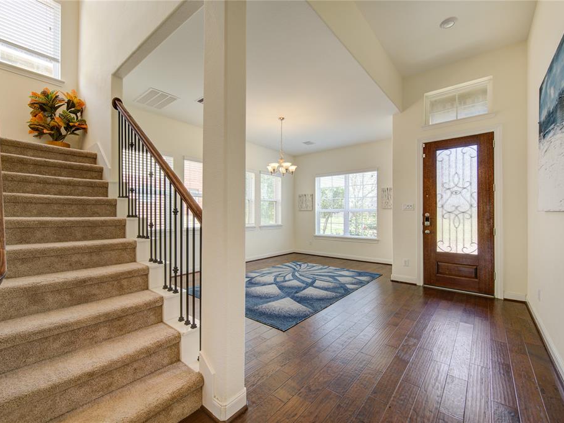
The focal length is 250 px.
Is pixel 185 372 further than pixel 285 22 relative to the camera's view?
No

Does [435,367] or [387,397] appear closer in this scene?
[387,397]

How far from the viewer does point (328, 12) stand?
97.4 inches

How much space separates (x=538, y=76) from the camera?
277cm

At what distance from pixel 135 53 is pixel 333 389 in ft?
11.7

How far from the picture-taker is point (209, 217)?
1540mm

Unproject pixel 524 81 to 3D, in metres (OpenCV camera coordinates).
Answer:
(3.19, -1.72, 3.44)

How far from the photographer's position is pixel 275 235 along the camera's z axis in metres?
6.84

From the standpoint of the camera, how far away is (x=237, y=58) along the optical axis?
1487mm

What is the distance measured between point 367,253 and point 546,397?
4513 mm

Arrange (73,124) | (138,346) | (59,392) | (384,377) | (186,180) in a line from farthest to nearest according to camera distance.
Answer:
1. (186,180)
2. (73,124)
3. (384,377)
4. (138,346)
5. (59,392)

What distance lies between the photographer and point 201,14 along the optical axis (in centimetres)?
233

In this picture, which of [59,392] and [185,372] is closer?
[59,392]

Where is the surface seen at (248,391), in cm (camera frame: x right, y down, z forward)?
(-23, 120, 170)

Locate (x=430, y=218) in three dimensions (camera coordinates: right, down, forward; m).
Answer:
(2.31, 0.12, 4.04)

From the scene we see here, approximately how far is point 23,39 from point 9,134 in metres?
1.45

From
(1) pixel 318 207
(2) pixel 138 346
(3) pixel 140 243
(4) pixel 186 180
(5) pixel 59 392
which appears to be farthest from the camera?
(1) pixel 318 207

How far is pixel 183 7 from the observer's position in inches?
82.6

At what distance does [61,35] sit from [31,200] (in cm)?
345

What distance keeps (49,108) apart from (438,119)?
5.56 m

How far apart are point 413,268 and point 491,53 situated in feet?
10.8

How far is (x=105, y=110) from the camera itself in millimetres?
3072

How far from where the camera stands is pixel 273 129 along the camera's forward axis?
17.3 ft
